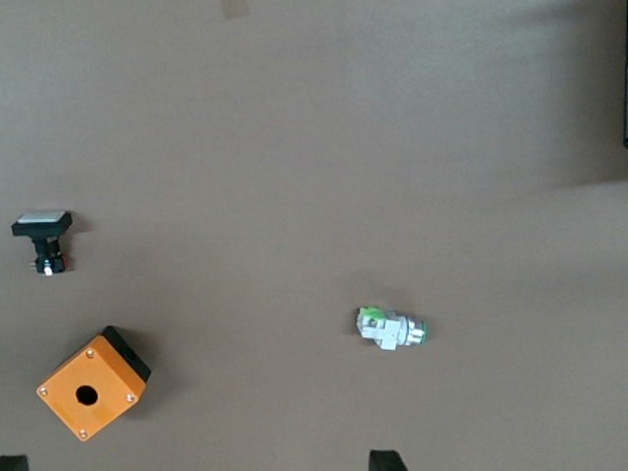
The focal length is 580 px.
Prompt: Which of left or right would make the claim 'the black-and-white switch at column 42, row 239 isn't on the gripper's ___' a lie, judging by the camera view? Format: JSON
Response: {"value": "left"}

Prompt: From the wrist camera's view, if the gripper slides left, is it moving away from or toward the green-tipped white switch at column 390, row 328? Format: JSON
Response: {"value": "away from"}

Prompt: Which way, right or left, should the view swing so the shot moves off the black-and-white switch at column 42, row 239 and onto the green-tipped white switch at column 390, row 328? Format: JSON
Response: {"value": "right"}

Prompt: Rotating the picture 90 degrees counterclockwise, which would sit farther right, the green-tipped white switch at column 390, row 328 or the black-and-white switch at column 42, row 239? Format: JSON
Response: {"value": "the green-tipped white switch"}

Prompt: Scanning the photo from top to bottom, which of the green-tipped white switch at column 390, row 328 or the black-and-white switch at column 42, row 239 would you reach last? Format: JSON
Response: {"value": "the green-tipped white switch"}

